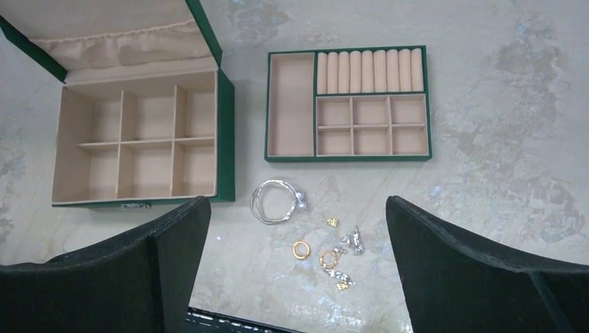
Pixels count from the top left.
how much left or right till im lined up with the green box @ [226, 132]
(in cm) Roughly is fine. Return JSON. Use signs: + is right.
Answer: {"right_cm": -10}
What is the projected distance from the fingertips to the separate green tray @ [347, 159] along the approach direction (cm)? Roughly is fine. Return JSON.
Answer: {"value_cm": 18}
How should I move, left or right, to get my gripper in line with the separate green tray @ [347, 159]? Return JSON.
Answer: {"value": "right"}
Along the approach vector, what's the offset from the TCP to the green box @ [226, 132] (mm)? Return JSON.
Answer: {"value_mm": 207}
